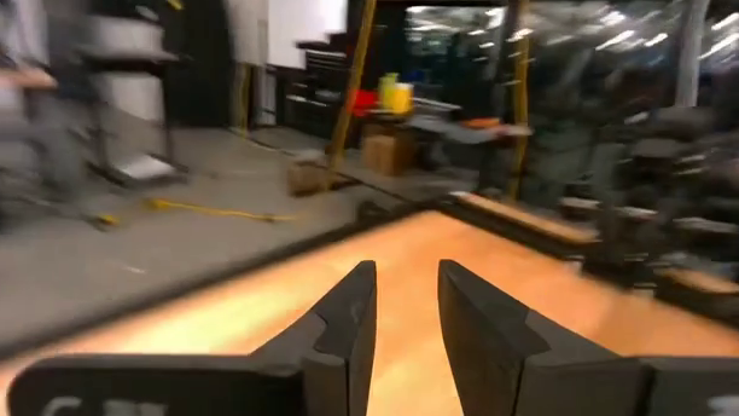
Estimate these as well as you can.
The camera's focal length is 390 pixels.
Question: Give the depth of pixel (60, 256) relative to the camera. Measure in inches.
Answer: Approx. 69.1 in.

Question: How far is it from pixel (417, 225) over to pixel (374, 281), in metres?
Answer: Approx. 0.698 m.

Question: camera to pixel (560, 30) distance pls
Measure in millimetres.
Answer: Approx. 3163 mm.

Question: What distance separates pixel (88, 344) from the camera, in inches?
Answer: Approx. 15.4 in.

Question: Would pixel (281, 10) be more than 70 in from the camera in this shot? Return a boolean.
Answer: True

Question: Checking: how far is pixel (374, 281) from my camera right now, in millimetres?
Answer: Approx. 97 mm.

